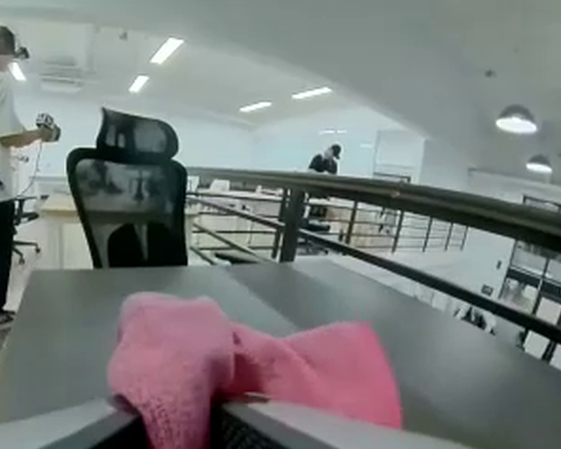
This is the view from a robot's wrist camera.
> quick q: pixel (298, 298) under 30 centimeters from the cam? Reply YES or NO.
NO.
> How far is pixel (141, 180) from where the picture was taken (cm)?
92.1 centimeters.
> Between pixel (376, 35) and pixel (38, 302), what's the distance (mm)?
4220 millimeters.
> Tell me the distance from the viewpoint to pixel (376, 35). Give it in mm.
3351 millimeters.
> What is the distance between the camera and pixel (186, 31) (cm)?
214.6 centimeters.
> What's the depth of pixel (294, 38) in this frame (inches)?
109.7 inches.
